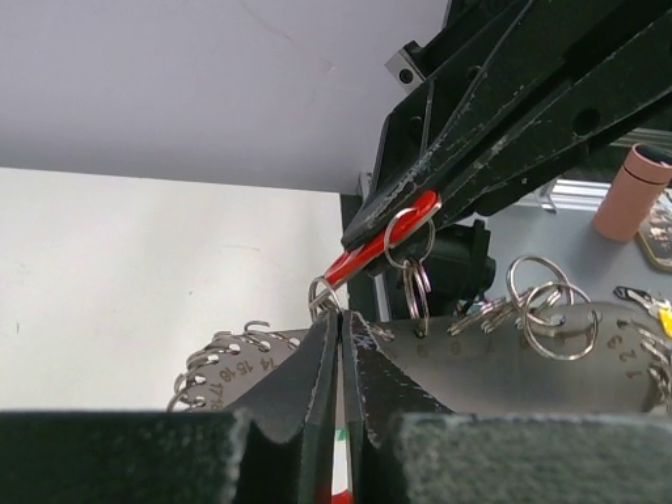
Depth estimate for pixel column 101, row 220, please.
0.658 metres
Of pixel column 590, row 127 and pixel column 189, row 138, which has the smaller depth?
Pixel column 590, row 127
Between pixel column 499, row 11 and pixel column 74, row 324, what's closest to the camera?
Pixel column 499, row 11
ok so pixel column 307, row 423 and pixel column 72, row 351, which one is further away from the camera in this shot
Pixel column 72, row 351
